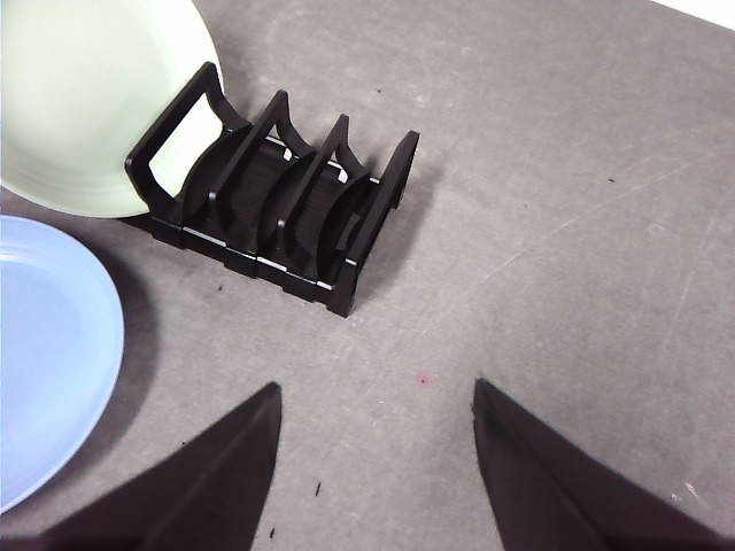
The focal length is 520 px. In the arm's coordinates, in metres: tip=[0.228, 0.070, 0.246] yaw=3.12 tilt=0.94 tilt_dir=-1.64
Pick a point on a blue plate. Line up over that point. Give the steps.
Blue plate: pixel (60, 307)
Where the gripper would land: (347, 521)
Gap right in the image ≈ -0.198 m
Gap up in the image ≈ 0.125 m
Image right, in the arm's axes = (cos(yaw), sin(yaw)) = (cos(3.12), sin(3.12)) = (-1.000, 0.022)
Image up, in the arm's axes = (-sin(yaw), cos(yaw)) = (-0.022, -1.000)
Move = gap right × image right + gap up × image up = -0.198 × (-1.000, 0.022) + 0.125 × (-0.022, -1.000) = (0.195, -0.129) m
Goal = tip + move = (0.228, 0.070) + (0.195, -0.129) = (0.423, -0.059) m
Distance to move = √(0.195² + (-0.129)²) = 0.234 m
Lined up to begin with (within 0.02 m)? 0.234 ≥ 0.02, so no
